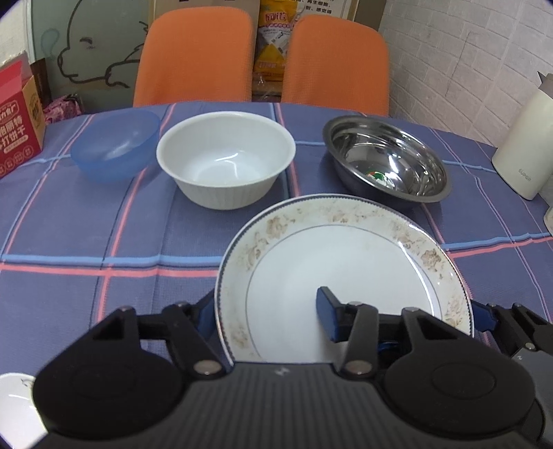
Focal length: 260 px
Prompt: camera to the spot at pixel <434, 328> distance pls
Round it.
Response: ~0.08m.

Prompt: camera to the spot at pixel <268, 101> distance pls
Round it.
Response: ~0.93m.

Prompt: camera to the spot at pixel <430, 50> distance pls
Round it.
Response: ~0.64m.

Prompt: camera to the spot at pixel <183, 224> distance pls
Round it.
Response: ~0.20m.

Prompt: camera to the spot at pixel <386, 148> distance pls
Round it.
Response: ~0.27m.

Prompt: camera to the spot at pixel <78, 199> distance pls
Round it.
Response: ~0.20m.

